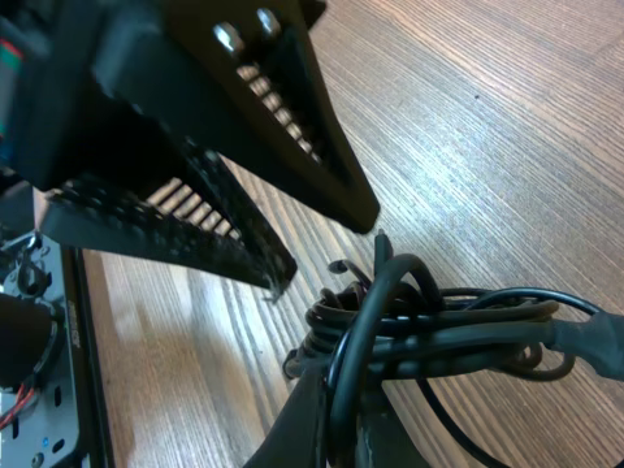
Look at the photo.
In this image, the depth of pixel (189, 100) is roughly 9.1 centimetres.
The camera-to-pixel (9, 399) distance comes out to 30.9 centimetres.
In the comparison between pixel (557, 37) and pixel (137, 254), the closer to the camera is pixel (137, 254).
